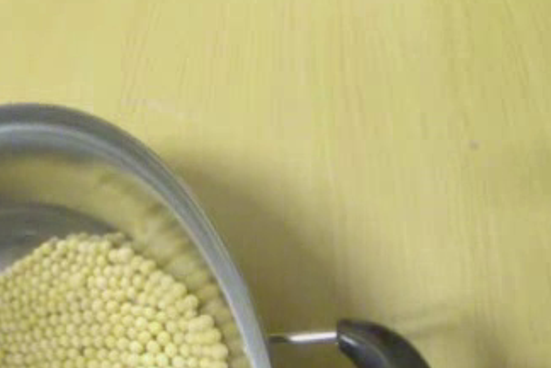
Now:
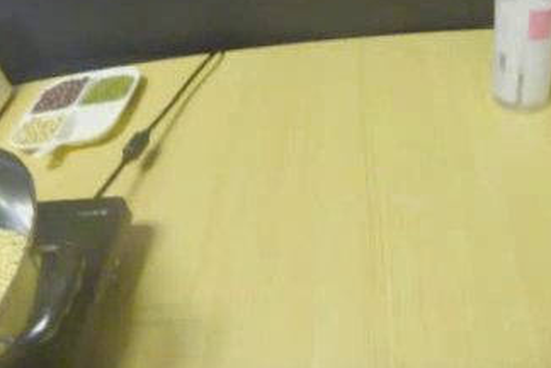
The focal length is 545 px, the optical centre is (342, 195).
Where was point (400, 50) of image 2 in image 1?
out of view
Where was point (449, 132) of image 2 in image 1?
out of view
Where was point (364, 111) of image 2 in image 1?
out of view
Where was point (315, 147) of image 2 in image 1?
[87, 38]
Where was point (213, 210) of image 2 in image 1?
out of view
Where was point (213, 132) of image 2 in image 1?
out of view
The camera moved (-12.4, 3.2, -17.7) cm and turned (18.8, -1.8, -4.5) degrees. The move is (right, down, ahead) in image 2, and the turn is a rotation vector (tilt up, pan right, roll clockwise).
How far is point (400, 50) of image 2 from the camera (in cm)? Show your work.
In image 1: out of view, so can't triangulate
Depth ≈ 64.1 cm
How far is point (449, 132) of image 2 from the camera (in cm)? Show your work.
In image 1: out of view, so can't triangulate
Depth ≈ 51.0 cm
